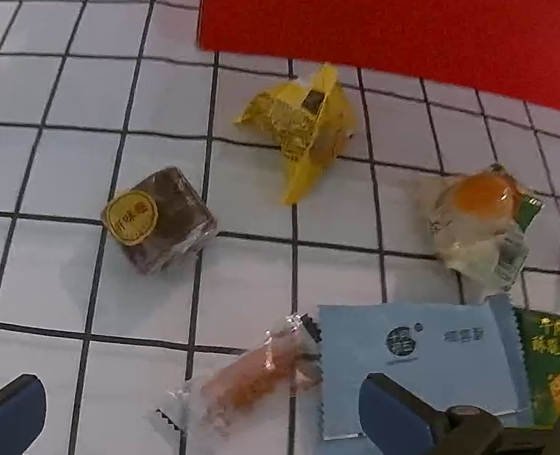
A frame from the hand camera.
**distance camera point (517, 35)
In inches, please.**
9.7

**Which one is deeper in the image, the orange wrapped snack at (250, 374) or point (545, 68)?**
point (545, 68)

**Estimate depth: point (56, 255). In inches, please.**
7.4

